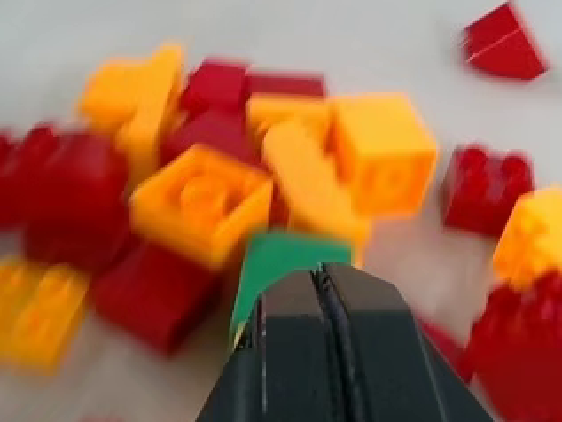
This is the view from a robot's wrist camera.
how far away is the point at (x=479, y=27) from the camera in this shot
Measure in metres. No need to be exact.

0.35 metres

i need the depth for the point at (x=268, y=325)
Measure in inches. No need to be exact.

3 inches

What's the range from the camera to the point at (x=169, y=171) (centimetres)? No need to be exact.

20 centimetres

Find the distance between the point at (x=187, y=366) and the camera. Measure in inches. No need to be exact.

8 inches

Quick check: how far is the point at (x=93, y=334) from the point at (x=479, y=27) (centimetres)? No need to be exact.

25 centimetres

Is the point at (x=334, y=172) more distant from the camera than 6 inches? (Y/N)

Y

